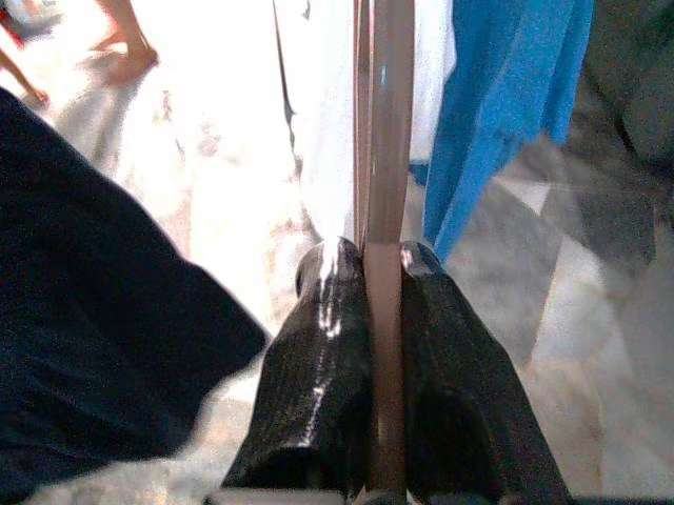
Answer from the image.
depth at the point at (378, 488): 7 centimeters
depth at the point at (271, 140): 120 centimeters
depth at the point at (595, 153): 104 centimeters
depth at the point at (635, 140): 97 centimeters
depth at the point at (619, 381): 77 centimeters
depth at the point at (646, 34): 87 centimeters
